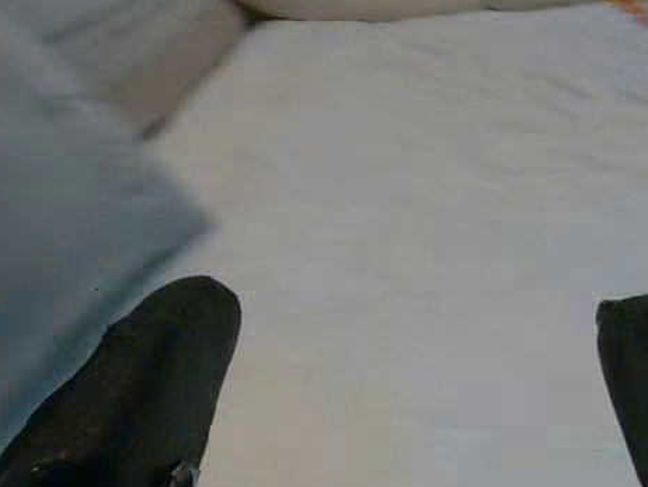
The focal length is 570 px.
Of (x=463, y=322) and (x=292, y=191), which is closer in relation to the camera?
(x=463, y=322)

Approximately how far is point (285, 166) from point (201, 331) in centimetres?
51.2

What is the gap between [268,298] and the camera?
1.349ft

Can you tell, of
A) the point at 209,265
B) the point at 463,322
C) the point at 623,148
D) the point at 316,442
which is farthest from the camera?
the point at 623,148

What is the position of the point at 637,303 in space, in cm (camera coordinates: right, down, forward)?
(5.1, 1.0, 8.7)

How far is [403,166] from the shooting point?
567 mm

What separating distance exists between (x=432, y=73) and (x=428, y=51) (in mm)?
83

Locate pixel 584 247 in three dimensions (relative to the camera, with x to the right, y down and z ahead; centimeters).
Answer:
(20.2, 0.3, 42.2)

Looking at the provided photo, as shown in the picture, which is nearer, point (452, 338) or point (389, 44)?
point (452, 338)

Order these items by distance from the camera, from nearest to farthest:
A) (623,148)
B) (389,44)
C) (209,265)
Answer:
(209,265), (623,148), (389,44)

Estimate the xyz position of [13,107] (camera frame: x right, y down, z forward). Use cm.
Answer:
(-17.9, -7.9, 34.5)

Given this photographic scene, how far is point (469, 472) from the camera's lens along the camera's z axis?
0.277 m

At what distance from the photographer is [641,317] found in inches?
3.28

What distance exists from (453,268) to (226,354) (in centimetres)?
33.9

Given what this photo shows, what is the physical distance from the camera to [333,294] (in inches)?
16.09

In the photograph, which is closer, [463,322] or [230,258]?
[463,322]

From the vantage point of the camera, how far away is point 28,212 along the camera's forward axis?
12.80 inches

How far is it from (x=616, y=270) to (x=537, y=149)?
21.0 centimetres

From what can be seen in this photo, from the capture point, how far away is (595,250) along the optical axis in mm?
419

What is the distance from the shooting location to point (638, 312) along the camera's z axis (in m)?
0.085

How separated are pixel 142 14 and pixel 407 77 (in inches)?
13.90

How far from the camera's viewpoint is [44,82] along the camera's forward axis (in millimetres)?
372

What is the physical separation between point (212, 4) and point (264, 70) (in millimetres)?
179
